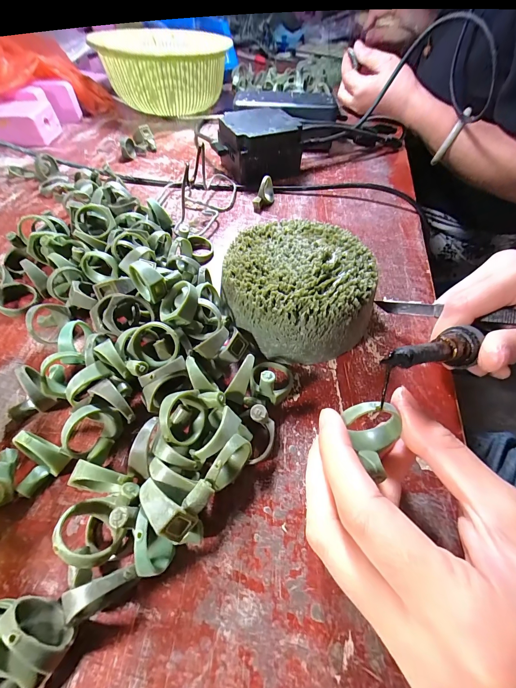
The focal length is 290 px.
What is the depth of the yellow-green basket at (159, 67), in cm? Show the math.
Endpoints: (86, 38), (233, 47)
True span ≈ 23.0 cm
Apparent span = √((233 − 86)² + (47 − 38)²) = 147 px
Depth = focal length × true span ÷ apparent span = 290 × 23.0 ÷ 147 = 45.4 cm
